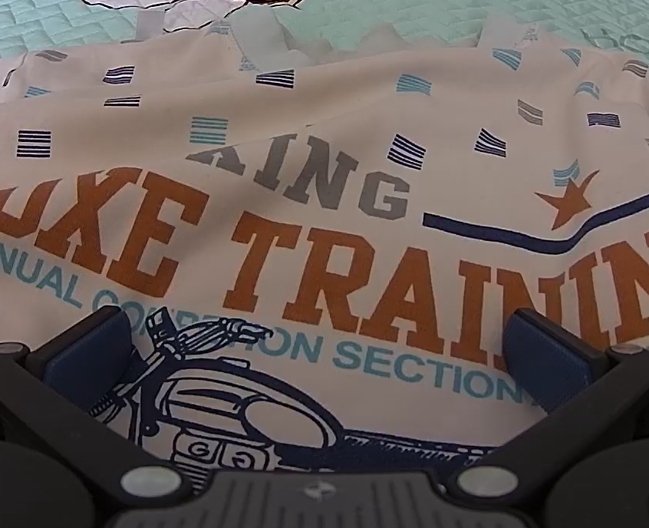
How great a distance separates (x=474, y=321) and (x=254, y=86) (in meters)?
0.107

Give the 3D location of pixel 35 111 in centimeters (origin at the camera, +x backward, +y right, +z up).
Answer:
(-18.1, -10.4, 5.2)

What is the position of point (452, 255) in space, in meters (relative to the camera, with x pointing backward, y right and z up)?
(-0.166, 0.038, 0.002)

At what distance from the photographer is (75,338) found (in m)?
0.107

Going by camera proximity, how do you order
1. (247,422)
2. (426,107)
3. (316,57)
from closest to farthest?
(247,422) < (426,107) < (316,57)

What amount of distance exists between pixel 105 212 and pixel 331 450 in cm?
8.9

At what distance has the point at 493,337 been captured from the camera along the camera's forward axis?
0.148 metres

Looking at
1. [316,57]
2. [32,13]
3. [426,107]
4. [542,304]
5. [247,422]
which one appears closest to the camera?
[247,422]

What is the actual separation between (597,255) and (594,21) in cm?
25.1

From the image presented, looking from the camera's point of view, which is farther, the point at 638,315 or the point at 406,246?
the point at 406,246

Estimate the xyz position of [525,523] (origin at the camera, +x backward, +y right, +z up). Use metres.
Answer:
(-0.055, 0.021, -0.029)

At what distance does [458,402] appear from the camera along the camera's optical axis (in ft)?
0.433

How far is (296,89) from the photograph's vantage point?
0.623ft

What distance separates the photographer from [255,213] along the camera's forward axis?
16.9 cm

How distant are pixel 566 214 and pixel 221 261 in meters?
0.111

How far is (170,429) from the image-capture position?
125 mm

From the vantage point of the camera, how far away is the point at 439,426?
0.128 m

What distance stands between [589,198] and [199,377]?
13.1 centimetres

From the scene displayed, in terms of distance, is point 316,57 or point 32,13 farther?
point 32,13

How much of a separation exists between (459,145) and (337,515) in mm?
166

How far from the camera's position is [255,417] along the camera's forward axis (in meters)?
0.128

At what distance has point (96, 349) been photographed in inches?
4.53
